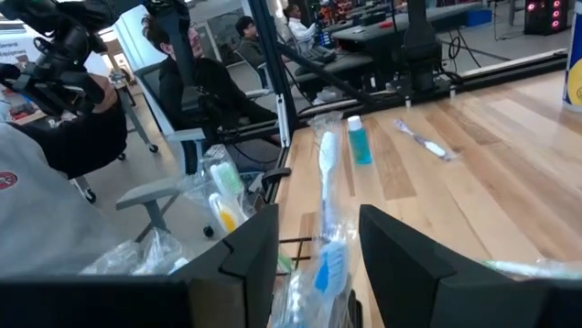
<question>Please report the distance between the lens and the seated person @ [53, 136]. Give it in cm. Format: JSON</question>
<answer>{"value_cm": 63.3}</answer>
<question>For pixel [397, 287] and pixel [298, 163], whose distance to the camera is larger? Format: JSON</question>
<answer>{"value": "pixel [298, 163]"}</answer>
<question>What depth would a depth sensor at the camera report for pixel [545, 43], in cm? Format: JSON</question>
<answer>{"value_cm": 366.5}</answer>
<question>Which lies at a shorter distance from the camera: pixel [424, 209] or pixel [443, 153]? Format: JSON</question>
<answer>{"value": "pixel [424, 209]"}</answer>
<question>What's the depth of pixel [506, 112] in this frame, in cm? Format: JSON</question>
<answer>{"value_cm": 58.9}</answer>
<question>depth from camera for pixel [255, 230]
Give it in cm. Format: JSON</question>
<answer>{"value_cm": 8.2}</answer>
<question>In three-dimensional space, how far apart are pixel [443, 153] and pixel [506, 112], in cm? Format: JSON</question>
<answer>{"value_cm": 20.1}</answer>
